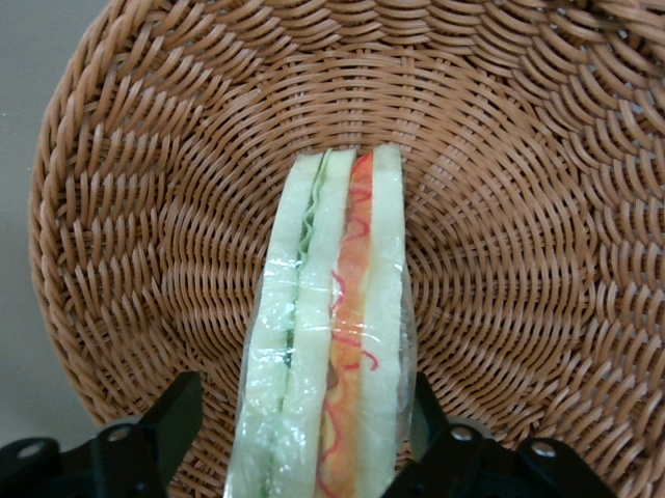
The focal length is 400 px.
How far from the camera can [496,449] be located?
0.11 metres

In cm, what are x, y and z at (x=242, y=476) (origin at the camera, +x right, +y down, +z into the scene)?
(-2.7, 6.4, 11.5)

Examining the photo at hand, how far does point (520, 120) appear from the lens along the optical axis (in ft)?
0.56

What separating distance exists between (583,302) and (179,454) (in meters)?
0.18

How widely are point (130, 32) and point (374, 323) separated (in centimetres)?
13.8

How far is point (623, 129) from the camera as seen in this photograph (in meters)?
0.15

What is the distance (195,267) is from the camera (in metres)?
0.21

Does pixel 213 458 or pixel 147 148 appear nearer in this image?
pixel 147 148

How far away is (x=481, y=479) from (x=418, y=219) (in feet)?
0.37

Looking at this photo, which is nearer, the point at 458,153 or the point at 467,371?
the point at 458,153

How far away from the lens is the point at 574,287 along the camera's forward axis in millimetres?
184

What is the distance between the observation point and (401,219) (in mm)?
149

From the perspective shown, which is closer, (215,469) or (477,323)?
(477,323)

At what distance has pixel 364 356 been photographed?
5.04 inches

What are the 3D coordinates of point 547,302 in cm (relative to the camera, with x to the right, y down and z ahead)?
(9.9, 2.2, 18.7)

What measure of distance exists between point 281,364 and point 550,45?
0.15 meters

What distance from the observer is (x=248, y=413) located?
0.404 feet
